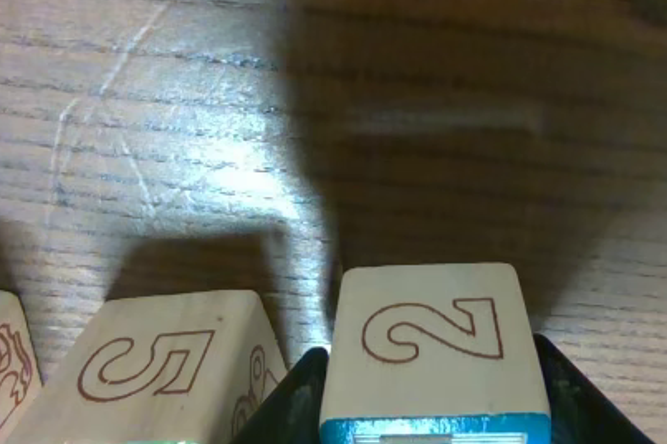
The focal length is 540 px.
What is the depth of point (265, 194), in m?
0.086
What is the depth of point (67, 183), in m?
0.085
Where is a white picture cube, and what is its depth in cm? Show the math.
Location: (436, 415)
Opposite edges: (328, 376), (542, 376)
Span in the image = 542 - 328 = 214 px
True span: about 2.9 cm
Distance from the camera = focal length * true span / span in the image = 540 * 2.9 / 214 = 7.3 cm
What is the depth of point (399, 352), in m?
0.077
